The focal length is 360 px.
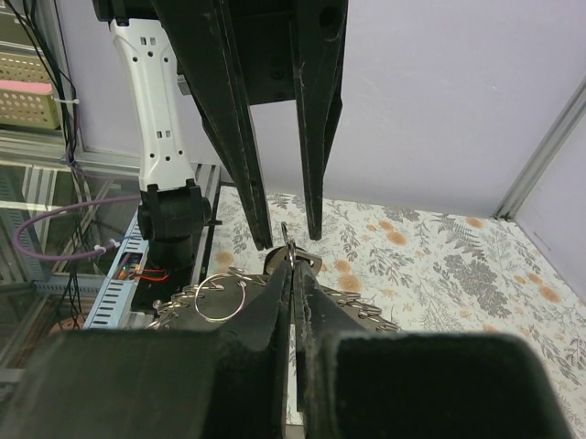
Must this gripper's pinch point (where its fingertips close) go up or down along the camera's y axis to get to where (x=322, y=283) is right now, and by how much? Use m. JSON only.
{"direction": "down", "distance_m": 0.079}

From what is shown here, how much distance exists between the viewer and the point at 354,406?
0.030 m

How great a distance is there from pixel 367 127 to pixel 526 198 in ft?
1.482

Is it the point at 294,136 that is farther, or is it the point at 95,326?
the point at 294,136

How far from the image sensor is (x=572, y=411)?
48.9 centimetres

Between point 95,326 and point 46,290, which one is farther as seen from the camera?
point 46,290

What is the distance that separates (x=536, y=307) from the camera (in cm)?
64.0

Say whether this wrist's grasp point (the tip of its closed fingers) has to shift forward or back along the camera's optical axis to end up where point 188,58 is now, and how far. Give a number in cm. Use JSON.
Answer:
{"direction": "back", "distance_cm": 3.0}

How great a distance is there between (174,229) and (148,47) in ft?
0.712

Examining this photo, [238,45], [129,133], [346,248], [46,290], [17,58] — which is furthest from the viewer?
[17,58]

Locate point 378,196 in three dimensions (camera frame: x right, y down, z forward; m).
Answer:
(0.201, -0.067, 0.875)

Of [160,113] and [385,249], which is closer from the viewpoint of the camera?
[160,113]

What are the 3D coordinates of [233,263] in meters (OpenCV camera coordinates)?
(-0.101, 0.065, 0.581)

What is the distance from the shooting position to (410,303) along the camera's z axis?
58.9cm

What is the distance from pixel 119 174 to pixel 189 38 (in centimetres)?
70.0

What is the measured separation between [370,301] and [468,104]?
18.62 inches

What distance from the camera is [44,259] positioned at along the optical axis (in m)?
0.504

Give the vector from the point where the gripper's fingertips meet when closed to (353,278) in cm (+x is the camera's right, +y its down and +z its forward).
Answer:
(9.8, 7.4, 45.9)

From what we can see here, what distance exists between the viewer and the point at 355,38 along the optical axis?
0.649m

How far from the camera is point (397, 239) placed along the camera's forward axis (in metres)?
0.719

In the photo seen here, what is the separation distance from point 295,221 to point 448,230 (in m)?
0.345

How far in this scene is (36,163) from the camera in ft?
2.305

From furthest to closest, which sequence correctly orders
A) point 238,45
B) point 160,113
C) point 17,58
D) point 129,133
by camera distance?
point 17,58, point 129,133, point 160,113, point 238,45

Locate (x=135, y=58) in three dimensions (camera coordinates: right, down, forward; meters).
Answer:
(-0.183, -0.190, 0.406)

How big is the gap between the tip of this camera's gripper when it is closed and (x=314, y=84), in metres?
0.072

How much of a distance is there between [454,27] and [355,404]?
0.775 meters

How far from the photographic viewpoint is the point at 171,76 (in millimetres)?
428
